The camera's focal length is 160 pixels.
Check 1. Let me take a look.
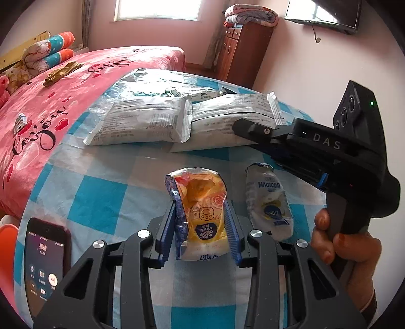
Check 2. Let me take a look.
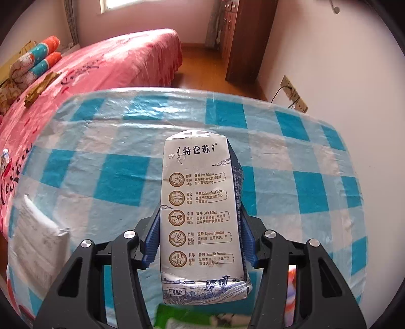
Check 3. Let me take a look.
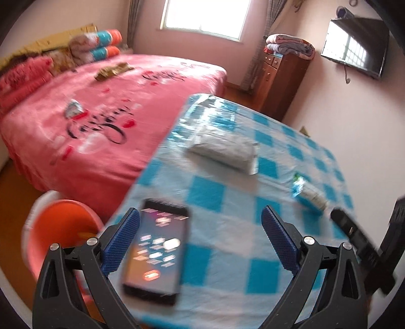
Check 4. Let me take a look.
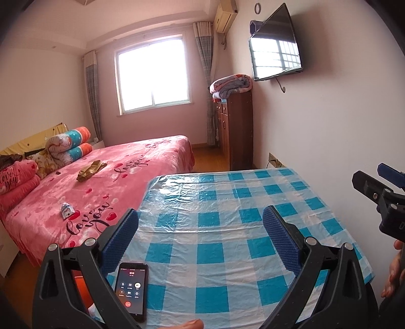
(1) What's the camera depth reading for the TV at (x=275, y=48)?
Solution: 69.4 cm
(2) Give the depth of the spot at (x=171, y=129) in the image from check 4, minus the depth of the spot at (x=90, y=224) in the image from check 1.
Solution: 271.7 cm
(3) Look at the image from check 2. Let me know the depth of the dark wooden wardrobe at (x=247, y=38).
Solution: 93.0 cm
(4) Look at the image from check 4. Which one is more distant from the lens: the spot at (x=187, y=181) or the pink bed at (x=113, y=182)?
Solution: The pink bed at (x=113, y=182)
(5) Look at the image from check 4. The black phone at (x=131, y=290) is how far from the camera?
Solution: 19.7 cm
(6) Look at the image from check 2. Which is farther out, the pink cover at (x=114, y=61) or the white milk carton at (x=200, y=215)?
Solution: The pink cover
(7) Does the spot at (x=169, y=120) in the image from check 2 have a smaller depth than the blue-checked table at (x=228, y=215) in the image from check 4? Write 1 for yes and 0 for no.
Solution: 1
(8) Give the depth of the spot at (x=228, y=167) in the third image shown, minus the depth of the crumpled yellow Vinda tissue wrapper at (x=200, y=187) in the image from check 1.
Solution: 16.3 cm
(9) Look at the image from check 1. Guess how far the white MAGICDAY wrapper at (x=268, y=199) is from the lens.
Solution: 15.2 cm
